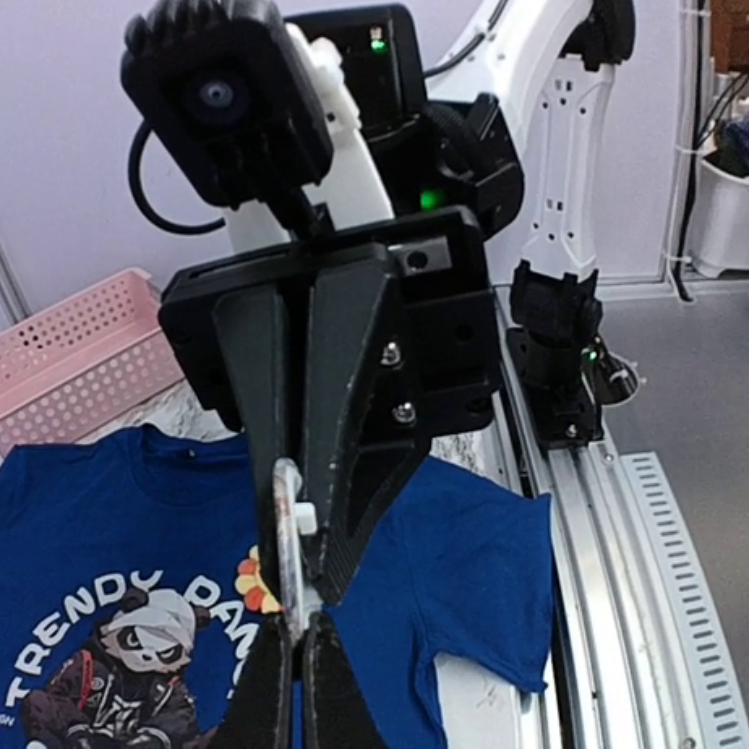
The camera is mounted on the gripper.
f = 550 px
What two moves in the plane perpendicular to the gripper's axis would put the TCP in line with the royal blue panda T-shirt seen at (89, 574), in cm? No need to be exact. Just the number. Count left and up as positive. [18, -28]
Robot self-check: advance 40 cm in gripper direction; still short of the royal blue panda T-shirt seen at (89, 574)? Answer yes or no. no
